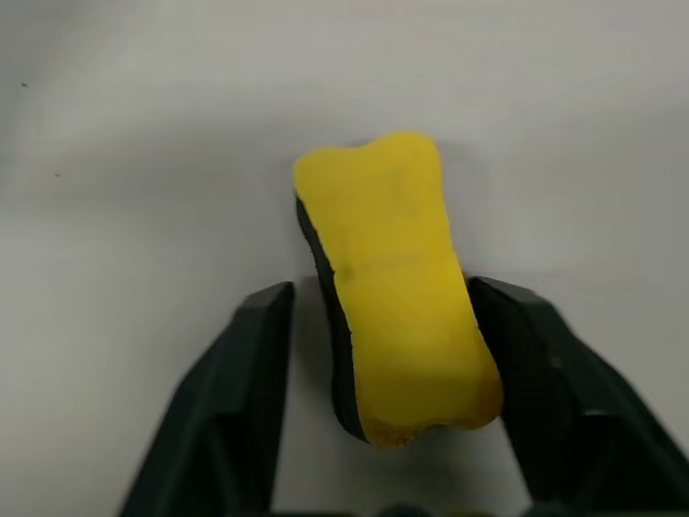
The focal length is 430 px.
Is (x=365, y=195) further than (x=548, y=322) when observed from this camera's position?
Yes

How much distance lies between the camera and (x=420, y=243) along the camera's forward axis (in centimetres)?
9.9

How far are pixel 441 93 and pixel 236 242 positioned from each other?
8.1cm

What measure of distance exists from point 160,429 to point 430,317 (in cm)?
5.5

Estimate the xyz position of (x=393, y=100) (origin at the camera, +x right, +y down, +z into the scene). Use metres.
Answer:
(0.018, -0.051, 0.136)

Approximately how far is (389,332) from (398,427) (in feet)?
0.061

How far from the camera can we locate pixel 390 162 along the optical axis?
0.107 meters

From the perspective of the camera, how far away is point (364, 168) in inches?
4.18

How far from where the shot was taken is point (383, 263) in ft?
0.316

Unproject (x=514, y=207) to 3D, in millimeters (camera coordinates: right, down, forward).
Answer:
(50, -15, 122)

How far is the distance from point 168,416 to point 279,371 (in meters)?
0.028

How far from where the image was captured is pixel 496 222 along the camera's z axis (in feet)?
0.395

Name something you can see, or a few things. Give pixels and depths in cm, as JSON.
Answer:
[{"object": "yellow eraser", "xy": [398, 290], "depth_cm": 9.3}]

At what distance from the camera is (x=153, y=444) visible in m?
0.061

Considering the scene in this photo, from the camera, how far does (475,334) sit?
0.089 m

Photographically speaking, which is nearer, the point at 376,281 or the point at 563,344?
the point at 563,344

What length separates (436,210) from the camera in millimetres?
104
